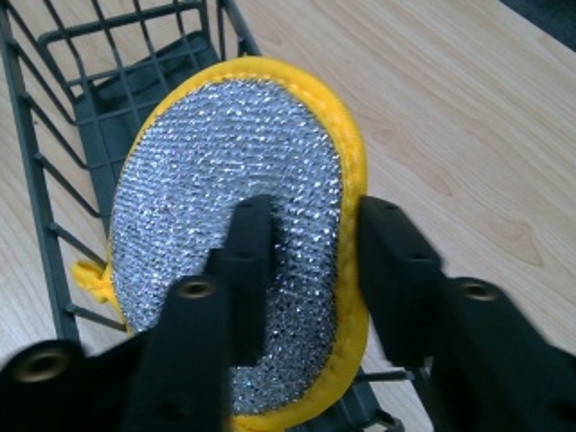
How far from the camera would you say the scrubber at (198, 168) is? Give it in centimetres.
12.6
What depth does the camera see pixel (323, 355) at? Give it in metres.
0.105
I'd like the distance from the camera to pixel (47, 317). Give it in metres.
0.202
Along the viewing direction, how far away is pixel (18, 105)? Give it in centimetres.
13.3
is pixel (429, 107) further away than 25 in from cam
no
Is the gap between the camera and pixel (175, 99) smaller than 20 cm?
yes
